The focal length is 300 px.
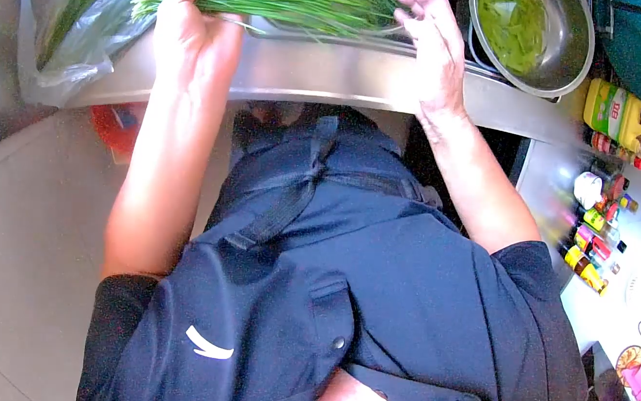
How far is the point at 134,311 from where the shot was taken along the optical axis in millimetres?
189

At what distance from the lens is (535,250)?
11.00 inches

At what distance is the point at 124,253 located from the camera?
25.7cm

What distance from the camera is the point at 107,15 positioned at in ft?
0.89

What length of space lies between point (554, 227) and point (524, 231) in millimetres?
818

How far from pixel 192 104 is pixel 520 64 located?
27.25 inches

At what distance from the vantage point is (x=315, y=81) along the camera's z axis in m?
0.67

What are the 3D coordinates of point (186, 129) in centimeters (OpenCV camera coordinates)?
(-11.2, -6.0, 22.8)

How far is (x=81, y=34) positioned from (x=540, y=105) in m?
0.89

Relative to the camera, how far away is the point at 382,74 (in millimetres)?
593

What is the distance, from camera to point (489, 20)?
0.48 meters

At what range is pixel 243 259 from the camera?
217mm

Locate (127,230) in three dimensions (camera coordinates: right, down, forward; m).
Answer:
(-0.191, 0.031, 0.250)

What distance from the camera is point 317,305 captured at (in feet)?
0.67

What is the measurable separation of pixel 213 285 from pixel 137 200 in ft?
0.40

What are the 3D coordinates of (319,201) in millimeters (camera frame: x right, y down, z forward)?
(-1, 1, 267)
